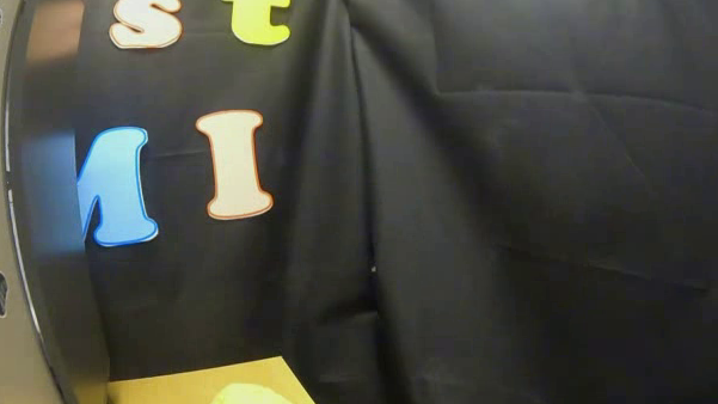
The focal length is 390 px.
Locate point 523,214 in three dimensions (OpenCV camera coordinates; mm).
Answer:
(324, 13, 700)

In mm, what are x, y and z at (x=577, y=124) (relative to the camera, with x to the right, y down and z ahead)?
(419, -188, 630)

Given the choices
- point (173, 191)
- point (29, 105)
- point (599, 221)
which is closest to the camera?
point (29, 105)

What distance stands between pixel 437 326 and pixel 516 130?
0.50 m

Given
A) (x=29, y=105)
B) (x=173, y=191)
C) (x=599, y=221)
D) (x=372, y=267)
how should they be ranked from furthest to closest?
1. (x=372, y=267)
2. (x=173, y=191)
3. (x=599, y=221)
4. (x=29, y=105)

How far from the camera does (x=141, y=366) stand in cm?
67.4

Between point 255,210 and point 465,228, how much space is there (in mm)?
468

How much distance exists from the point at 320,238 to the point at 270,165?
233 mm

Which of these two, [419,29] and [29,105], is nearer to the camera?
[29,105]

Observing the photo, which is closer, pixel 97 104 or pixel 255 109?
pixel 97 104

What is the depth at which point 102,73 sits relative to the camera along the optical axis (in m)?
0.64

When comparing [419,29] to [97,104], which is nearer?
[97,104]

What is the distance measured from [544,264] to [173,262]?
760 mm

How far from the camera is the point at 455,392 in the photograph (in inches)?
28.86

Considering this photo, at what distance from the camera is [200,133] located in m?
0.78

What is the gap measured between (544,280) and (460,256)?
0.19 metres

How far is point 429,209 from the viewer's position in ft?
2.69

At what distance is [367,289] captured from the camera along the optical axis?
90.2 cm

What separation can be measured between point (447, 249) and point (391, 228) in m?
0.14

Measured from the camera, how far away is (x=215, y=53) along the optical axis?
806 mm

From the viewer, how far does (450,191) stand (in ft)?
2.61

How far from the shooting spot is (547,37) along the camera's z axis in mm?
665

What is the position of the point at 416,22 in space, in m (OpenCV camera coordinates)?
(0.164, -0.518, 0.856)
